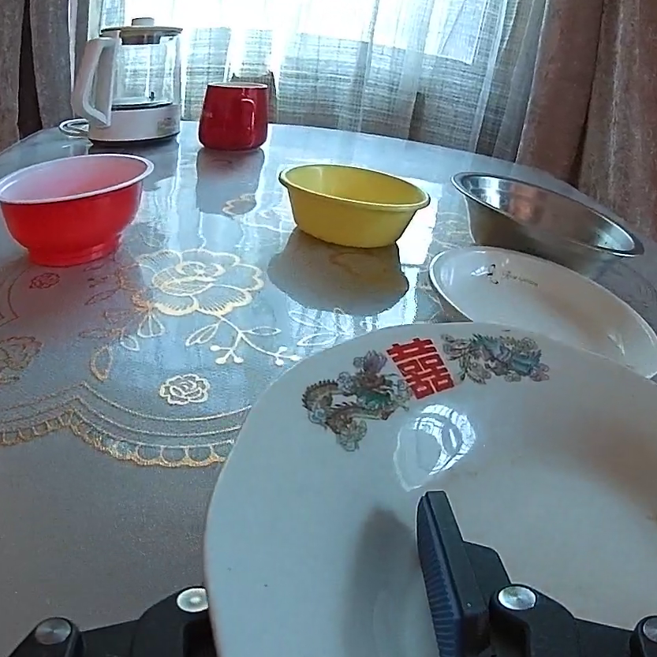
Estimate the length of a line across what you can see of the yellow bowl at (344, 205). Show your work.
Physical size: about 8.8 cm
Opposite edges: (289, 196), (412, 216)
Size in the image = sqrt((412 - 289)^2 + (216 - 196)^2) = 125 px
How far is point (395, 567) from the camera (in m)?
0.116
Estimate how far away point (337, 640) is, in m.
0.081
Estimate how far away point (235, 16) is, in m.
0.815
